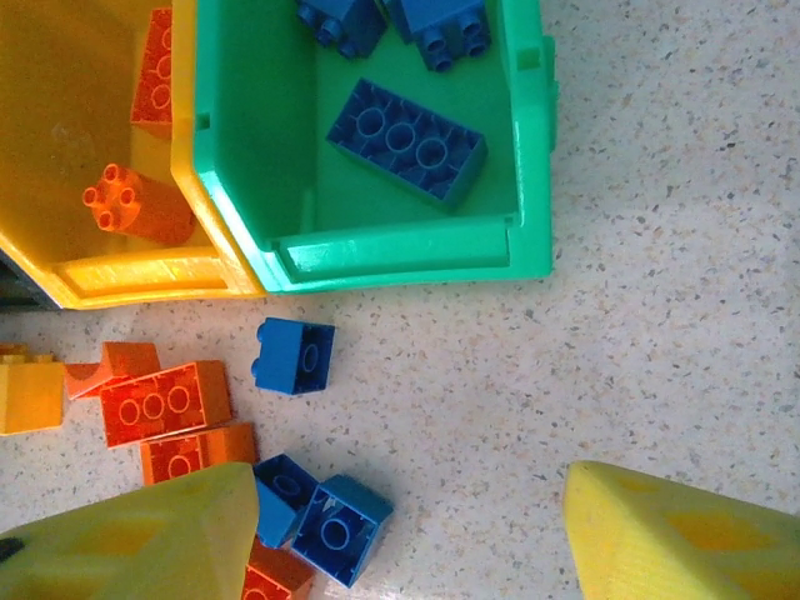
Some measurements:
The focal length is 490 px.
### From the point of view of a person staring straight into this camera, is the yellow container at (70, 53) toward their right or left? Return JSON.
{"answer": "right"}

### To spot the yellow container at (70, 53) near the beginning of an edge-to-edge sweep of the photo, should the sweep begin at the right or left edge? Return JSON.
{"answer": "left"}

